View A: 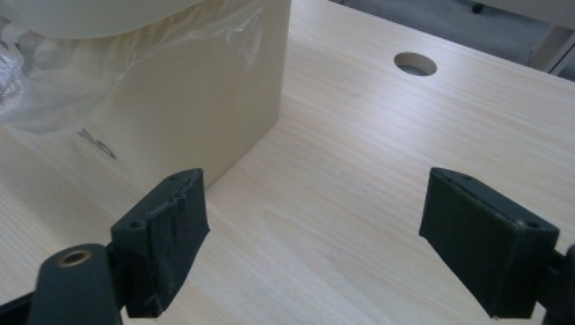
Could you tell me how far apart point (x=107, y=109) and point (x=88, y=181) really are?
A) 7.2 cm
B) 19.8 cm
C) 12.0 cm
C)
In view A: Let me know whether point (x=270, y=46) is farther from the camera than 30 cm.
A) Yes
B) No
B)
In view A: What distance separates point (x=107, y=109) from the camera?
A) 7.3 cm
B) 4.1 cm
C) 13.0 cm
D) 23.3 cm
C)
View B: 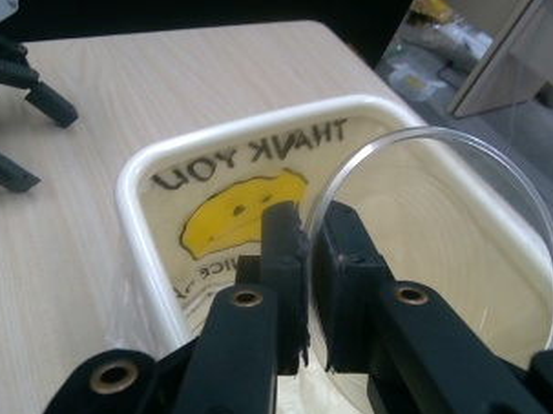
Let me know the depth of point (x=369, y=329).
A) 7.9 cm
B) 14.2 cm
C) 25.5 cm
A)
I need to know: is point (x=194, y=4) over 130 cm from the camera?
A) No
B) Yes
A)
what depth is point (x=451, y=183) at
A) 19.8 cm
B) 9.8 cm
A)
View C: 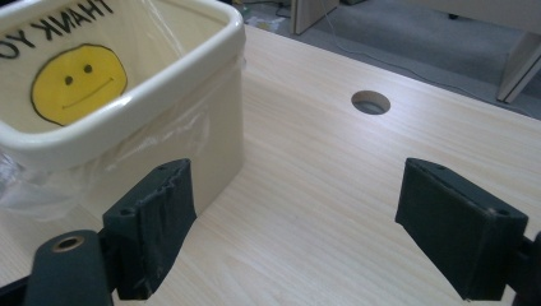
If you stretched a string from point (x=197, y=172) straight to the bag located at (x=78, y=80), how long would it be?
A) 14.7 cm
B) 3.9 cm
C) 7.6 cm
A)
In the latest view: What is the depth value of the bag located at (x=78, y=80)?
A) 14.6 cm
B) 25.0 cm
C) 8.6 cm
B)
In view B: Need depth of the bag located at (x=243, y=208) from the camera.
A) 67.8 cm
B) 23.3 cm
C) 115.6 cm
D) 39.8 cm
B)
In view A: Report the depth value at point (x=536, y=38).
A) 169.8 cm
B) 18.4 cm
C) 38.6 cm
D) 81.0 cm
A)
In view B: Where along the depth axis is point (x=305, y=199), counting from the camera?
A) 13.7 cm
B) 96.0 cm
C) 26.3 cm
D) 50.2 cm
C)
